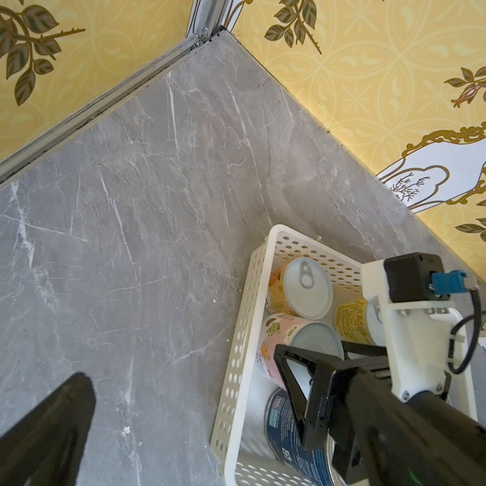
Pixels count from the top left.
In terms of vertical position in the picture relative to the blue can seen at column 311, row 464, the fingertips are further up.
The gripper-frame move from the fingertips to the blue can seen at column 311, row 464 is 8.9cm to the right, 20.9cm down and 7.5cm forward.
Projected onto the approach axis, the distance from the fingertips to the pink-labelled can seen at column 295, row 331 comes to 15.8cm.
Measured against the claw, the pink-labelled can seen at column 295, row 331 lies right.
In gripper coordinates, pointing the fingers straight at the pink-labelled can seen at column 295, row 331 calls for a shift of 8.5cm to the right and 13.4cm down.
